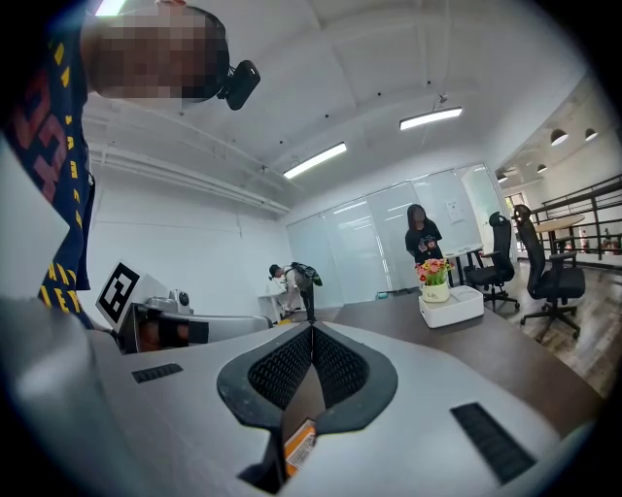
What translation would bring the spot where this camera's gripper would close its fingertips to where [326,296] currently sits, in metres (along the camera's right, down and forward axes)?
(0.325, 1.074, 3.327)

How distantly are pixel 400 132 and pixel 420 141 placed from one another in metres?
0.475

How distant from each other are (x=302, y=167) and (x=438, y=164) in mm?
2844

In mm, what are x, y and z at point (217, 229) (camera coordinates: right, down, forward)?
(-1704, -363, 2336)

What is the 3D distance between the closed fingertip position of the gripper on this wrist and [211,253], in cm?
263.3

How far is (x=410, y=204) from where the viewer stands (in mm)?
2594

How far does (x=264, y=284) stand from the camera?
294.3cm

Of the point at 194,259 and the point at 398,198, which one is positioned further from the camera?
the point at 398,198

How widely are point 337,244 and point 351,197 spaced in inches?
43.17

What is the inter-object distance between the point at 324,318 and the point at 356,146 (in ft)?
12.338

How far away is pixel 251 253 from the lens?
9.410 feet

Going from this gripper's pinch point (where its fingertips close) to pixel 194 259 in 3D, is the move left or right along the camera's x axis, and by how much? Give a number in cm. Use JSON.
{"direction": "left", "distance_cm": 178.6}

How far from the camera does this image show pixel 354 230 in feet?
10.246

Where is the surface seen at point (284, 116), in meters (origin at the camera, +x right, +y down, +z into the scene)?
(-0.491, -2.294, 1.991)

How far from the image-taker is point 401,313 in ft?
2.261

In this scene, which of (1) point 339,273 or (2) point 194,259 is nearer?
(2) point 194,259

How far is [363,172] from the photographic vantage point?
9.699 feet

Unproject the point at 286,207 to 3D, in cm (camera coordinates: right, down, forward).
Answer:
(-67.9, -109.1, 363.0)

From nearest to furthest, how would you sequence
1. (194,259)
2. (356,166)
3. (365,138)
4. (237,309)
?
(194,259)
(237,309)
(365,138)
(356,166)

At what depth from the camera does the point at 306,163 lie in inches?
87.93

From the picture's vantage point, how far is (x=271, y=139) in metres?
2.401

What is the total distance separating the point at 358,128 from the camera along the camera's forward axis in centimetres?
230.6

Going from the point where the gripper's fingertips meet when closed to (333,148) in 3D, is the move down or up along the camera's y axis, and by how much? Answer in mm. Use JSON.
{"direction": "up", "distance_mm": 1626}

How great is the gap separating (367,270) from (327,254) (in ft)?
3.236

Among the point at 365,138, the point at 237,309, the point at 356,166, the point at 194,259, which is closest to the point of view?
the point at 194,259

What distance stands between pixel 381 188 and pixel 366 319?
9.591 ft
